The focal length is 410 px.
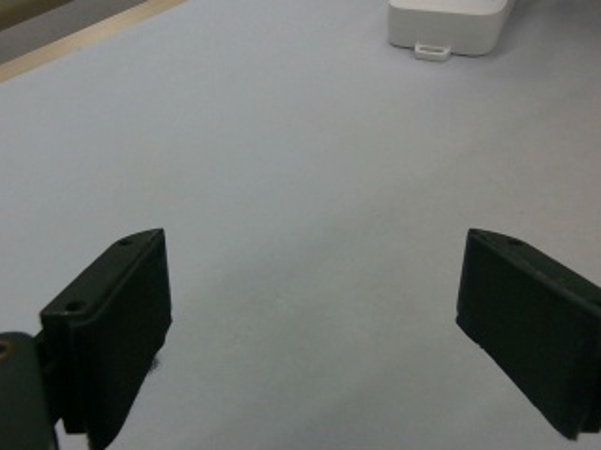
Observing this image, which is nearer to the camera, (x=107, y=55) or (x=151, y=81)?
(x=151, y=81)

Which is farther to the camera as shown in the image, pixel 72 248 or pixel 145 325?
pixel 72 248

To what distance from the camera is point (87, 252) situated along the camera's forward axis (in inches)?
8.31

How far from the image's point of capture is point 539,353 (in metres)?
0.078

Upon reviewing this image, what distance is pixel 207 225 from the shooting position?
210 mm

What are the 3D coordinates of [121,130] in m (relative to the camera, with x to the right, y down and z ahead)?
(-0.124, -0.065, 0.274)

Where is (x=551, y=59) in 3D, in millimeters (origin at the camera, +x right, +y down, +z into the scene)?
(152, -101, 252)

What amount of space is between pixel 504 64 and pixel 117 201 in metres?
0.248

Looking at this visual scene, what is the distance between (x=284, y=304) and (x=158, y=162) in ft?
0.427

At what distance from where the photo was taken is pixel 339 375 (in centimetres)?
15.5

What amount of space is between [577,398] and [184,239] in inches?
6.85

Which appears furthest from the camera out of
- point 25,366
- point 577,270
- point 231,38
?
point 231,38

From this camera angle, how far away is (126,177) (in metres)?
0.243

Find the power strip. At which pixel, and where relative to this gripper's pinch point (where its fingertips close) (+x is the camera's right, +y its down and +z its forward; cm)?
(447, 25), offset (8.5, -13.0, 14.0)

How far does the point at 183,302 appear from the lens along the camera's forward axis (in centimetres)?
18.4

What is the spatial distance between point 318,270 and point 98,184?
15.1 cm

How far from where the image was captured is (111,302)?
0.069m

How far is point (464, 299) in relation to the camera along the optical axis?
0.326ft
